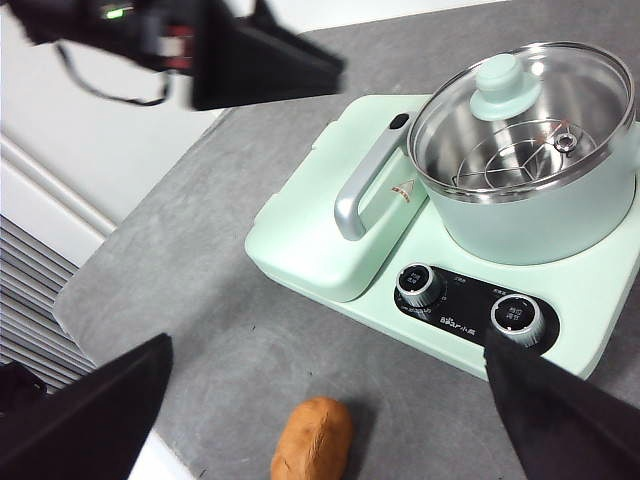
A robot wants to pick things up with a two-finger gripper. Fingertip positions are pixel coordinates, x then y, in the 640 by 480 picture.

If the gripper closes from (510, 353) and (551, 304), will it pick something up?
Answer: No

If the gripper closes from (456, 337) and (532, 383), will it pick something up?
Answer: No

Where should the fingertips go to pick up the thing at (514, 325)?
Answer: [[483, 302], [561, 344]]

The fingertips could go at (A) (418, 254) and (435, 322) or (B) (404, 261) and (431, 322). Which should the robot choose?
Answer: B

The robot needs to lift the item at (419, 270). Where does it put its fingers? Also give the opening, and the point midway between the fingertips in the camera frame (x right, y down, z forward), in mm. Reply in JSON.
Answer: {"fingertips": [[410, 260], [432, 318]], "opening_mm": 64, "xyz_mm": [79, 42, 382]}

